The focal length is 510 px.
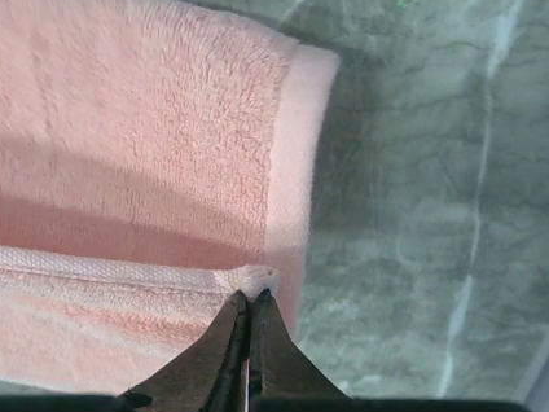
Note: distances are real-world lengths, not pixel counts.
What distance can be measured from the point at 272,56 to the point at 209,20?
0.024 m

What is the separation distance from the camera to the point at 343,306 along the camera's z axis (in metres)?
0.217

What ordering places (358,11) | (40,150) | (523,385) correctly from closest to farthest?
(358,11), (40,150), (523,385)

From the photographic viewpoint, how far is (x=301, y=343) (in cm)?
22.9

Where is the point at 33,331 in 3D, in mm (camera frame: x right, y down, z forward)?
(-111, 57, 228)

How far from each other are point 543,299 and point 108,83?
187 millimetres

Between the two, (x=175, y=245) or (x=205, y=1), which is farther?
(x=175, y=245)

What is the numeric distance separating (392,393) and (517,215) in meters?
0.103

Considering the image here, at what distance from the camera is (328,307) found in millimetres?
218

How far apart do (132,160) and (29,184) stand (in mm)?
44

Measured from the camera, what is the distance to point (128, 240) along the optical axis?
0.195 m

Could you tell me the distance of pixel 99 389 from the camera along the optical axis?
239 millimetres

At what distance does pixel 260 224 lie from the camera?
7.10 inches

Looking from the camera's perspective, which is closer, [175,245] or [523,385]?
[175,245]

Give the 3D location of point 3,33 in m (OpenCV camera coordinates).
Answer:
(-0.092, -0.058, 0.175)

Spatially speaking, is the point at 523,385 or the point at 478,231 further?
the point at 523,385

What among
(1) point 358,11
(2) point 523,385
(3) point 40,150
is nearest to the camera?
(1) point 358,11

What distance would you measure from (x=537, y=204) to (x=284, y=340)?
0.424ft

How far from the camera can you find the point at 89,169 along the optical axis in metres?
0.191

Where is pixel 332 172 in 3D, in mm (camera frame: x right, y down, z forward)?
(21, -12, 190)

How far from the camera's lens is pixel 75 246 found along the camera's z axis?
0.198 meters

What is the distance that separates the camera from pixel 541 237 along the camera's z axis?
0.193 m
